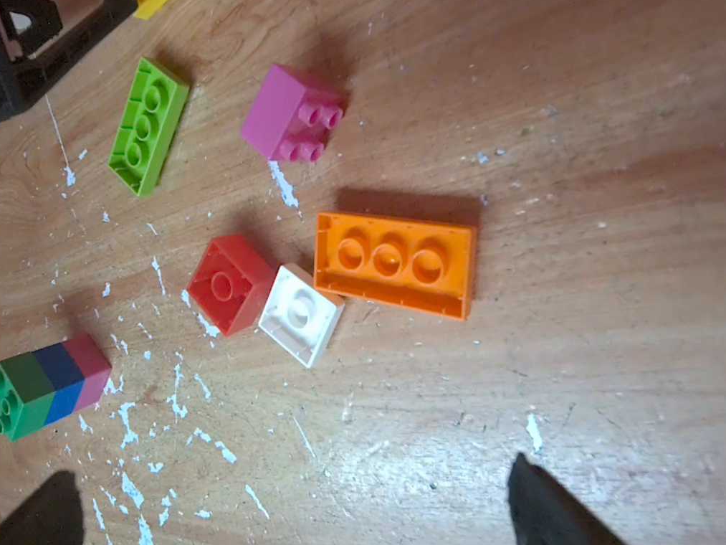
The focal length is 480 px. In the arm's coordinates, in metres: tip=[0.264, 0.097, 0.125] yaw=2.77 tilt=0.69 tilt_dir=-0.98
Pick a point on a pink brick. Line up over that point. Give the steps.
Pink brick: pixel (299, 106)
Going straight down, the gripper lands at: (462, 337)
Gap right in the image ~ -0.056 m
Gap up in the image ~ 0.083 m
Image right, in the arm's axes = (cos(yaw), sin(yaw)) = (cos(2.77), sin(2.77)) = (-0.932, 0.363)
Image up, in the arm's axes = (-sin(yaw), cos(yaw)) = (-0.363, -0.932)
Move = gap right * image right + gap up * image up = -0.056 * (-0.932, 0.363) + 0.083 * (-0.363, -0.932) = (0.022, -0.098) m
New position = tip + move = (0.264, 0.097) + (0.022, -0.098) = (0.286, -0.001) m
Length of the move = sqrt(0.022**2 + (-0.098)**2) = 0.100 m
Lined up already (within 0.02 m)? 0.100 >= 0.02, so no
